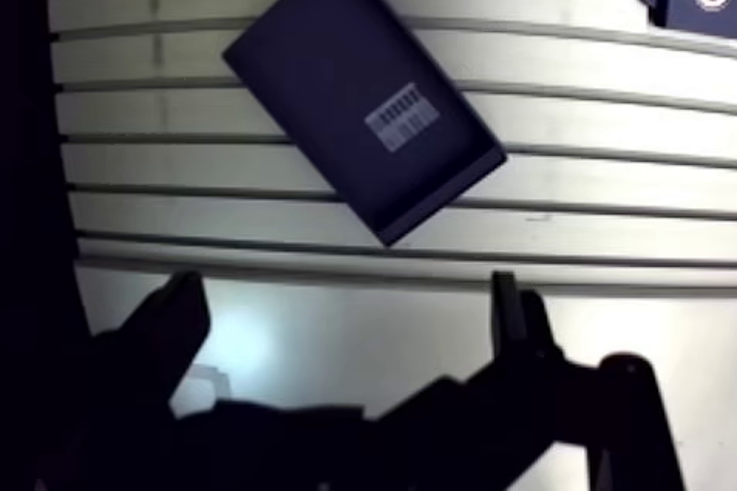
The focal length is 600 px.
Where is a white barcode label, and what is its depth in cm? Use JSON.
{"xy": [400, 119], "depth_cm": 47.4}
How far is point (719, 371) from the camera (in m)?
0.563
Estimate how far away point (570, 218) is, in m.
0.513
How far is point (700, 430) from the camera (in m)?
0.593
